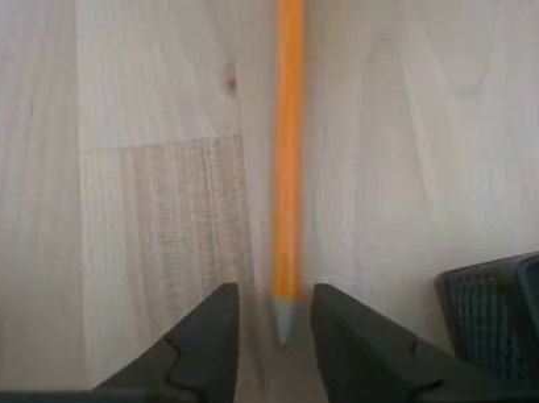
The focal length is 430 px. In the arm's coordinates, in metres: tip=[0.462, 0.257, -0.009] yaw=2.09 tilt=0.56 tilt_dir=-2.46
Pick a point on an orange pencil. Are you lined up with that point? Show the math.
Orange pencil: pixel (289, 58)
Spot straight below the gripper: (285, 308)
Offset right in the picture: about 0.002 m
Offset up in the picture: about 0.069 m
Picture right, in the arm's axes = (cos(yaw), sin(yaw)) = (cos(2.09), sin(2.09)) = (-0.496, 0.868)
Picture up, in the arm's axes = (-sin(yaw), cos(yaw)) = (-0.868, -0.496)
Move = offset right * picture right + offset up * picture up = 0.002 * (-0.496, 0.868) + 0.069 * (-0.868, -0.496) = (-0.061, -0.032) m
Target = tip + move = (0.462, 0.257) + (-0.061, -0.032) = (0.401, 0.225) m
Distance to move = sqrt((-0.061)^2 + (-0.032)^2) = 0.069 m
Lined up (within 0.02 m)? 0.069 >= 0.02, so no
